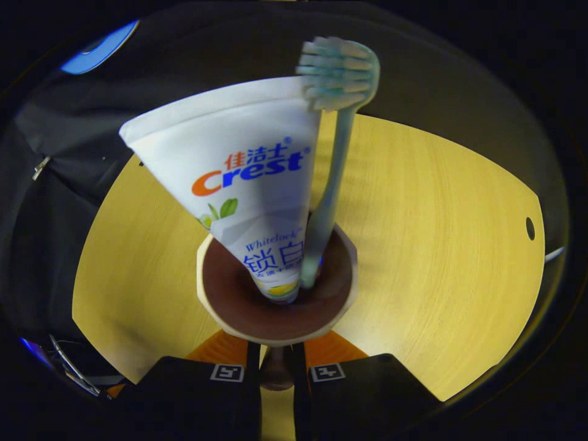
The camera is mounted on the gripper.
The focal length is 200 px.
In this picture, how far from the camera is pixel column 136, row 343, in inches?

7 in or so.

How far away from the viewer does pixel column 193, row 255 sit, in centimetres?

Somewhere near 23 cm.

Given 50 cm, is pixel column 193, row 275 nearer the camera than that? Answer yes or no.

Yes.

